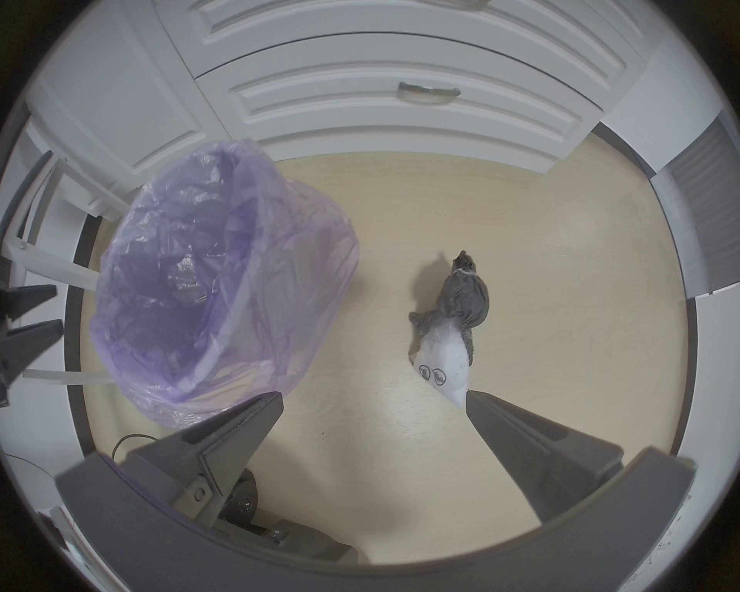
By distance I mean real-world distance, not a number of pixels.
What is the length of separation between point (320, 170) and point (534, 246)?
1.680 feet

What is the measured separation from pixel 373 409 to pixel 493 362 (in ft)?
0.76

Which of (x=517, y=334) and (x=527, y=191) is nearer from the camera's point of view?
(x=517, y=334)

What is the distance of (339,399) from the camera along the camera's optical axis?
0.32 meters

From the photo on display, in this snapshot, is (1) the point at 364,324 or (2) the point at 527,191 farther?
(2) the point at 527,191

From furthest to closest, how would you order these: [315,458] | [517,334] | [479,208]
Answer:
[479,208] → [517,334] → [315,458]

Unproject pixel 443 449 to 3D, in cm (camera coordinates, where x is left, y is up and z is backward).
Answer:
(-13.3, -27.7, -29.4)

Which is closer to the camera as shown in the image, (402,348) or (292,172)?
(402,348)

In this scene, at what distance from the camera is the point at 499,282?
0.35 meters

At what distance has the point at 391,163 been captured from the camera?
1.311ft

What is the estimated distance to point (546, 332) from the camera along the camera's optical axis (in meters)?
0.33

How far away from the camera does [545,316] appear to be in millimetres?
336

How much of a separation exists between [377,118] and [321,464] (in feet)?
2.16

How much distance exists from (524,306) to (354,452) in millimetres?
425

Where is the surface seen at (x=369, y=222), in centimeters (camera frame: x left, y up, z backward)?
(0.1, 14.4, -37.4)

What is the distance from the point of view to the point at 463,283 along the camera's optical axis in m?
0.23

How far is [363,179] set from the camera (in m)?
0.39

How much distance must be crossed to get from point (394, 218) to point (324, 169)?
7.99 inches

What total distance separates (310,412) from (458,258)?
359mm

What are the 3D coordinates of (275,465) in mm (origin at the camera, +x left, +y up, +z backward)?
(181, -323, -289)

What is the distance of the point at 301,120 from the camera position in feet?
0.98

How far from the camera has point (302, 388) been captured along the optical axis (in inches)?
12.60

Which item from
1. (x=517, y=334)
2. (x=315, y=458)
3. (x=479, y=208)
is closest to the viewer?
(x=315, y=458)
